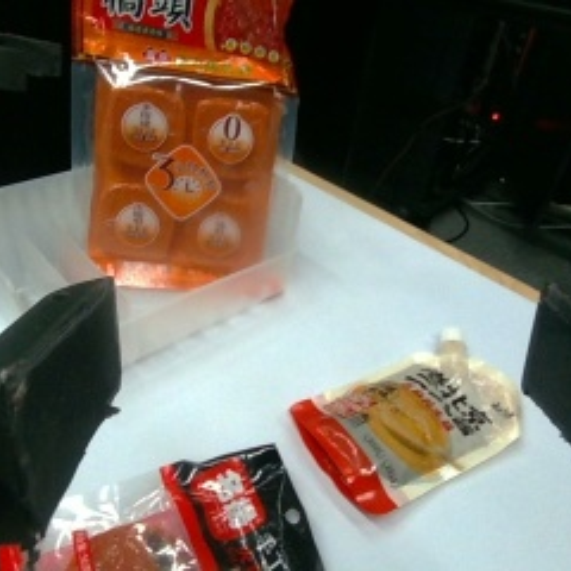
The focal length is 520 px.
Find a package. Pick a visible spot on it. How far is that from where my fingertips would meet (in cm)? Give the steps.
Where the fingertips would meet: pixel (310, 315), depth ≈ 11.2 cm
Package: pixel (405, 427), depth ≈ 33.0 cm
Ahead = object depth − fingertip depth = 33.0 − 11.2 = 21.8 cm
Right of the fingertips ≈ 7.8 cm
Down from the fingertips ≈ 8.4 cm
Straight-line distance = √(ahead² + right² + down²) = √(21.8² + 7.8² + 8.4²) = 24.6 cm
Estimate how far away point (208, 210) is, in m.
0.431
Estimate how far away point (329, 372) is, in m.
0.390
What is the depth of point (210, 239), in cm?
43.9
